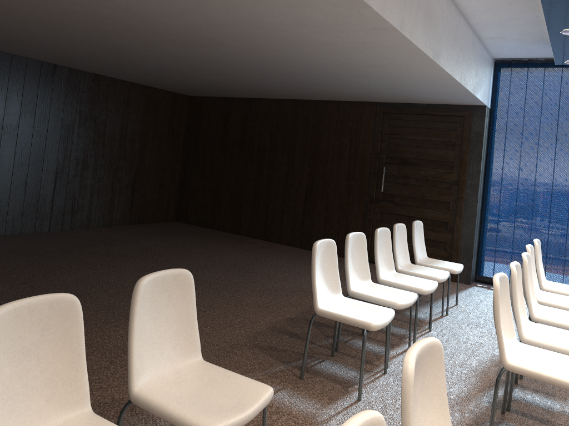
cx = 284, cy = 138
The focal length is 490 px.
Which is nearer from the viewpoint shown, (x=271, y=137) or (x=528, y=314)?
(x=528, y=314)

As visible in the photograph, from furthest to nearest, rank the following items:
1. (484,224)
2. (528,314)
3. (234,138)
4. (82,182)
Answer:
(234,138) > (82,182) > (484,224) > (528,314)

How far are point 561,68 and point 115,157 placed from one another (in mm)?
6825

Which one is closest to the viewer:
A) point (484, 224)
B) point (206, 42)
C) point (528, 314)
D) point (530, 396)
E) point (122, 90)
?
point (530, 396)

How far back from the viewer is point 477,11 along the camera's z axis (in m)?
4.99

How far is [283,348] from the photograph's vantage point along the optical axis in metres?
3.75

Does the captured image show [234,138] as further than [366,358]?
Yes

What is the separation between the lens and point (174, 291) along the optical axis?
2252mm

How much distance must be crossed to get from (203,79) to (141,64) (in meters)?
1.06

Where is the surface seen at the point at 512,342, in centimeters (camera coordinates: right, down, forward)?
(139, 125, 297)

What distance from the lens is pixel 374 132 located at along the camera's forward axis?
7.51 meters

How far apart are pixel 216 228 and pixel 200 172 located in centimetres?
112

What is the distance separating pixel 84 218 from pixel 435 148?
550 cm

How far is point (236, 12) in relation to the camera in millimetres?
3492

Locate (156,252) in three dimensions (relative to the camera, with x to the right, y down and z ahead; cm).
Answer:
(-173, 155, 656)

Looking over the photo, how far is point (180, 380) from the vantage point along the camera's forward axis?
83.2 inches

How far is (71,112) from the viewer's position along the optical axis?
24.2 ft

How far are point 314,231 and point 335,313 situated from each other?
183 inches

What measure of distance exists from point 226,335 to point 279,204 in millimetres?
4405

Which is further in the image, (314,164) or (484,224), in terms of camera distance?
(314,164)

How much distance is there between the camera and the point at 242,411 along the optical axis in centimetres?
189

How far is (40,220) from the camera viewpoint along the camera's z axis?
23.2 ft

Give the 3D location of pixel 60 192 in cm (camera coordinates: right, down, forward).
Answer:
(-336, 82, 732)
